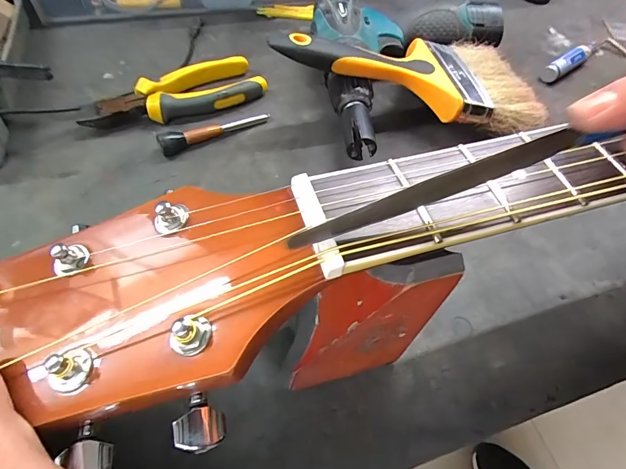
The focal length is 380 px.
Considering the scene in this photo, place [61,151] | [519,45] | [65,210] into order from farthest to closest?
[519,45], [61,151], [65,210]

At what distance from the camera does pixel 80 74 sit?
1.146 feet

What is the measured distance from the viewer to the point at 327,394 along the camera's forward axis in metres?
0.206

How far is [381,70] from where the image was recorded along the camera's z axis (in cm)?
30.0

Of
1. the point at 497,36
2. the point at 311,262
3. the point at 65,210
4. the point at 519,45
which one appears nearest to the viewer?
the point at 311,262

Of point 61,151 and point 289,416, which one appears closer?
point 289,416

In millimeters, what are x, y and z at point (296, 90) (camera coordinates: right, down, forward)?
(-15, -135, 356)

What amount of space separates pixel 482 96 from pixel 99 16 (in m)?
0.398

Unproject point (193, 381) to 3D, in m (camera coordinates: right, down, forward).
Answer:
(-0.038, 0.046, 0.120)

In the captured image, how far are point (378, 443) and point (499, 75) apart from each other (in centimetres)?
31.9

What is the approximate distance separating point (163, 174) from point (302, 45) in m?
0.139

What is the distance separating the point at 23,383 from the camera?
4.93 inches

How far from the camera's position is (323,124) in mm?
334

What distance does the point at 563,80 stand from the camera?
1.315 ft

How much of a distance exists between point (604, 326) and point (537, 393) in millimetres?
71

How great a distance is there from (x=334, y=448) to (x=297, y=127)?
0.246 m

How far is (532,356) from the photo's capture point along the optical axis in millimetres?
226

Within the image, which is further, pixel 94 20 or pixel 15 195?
pixel 94 20

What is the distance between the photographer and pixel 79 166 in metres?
0.284

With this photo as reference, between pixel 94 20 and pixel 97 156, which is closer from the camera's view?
pixel 97 156

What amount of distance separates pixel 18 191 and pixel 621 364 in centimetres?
41.1

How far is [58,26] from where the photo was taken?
0.395 m

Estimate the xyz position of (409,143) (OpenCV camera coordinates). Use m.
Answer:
(0.084, -0.080, 0.330)
